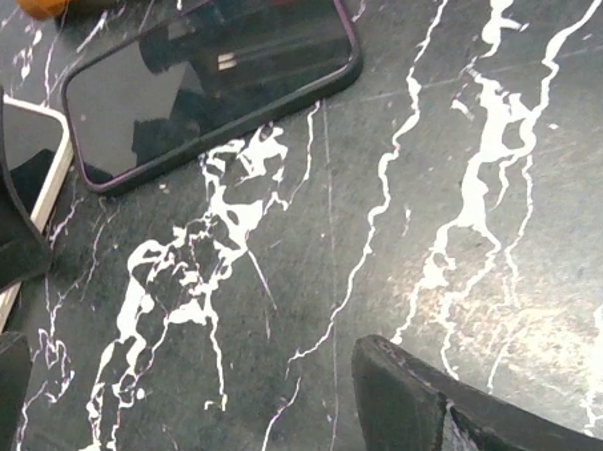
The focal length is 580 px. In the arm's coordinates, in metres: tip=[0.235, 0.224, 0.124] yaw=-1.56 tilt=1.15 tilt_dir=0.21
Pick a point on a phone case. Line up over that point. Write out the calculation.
Phone case: at (324, 87)
Where the gripper would land: (302, 373)
Error right in the picture ≈ 0.020 m
Error up in the picture ≈ 0.124 m
Picture right, in the arm's axes = (cos(yaw), sin(yaw)) = (cos(-1.56), sin(-1.56)) = (0.011, -1.000)
Picture up, in the arm's axes = (-sin(yaw), cos(yaw)) = (1.000, 0.011)
Move = error right · picture right + error up · picture up = 0.020 · (0.011, -1.000) + 0.124 · (1.000, 0.011) = (0.124, -0.019) m
Target = tip + move = (0.235, 0.224) + (0.124, -0.019) = (0.359, 0.205) m
Length of the move = √(0.124² + (-0.019)²) = 0.125 m
Lined up already (within 0.02 m)? 0.125 ≥ 0.02, so no
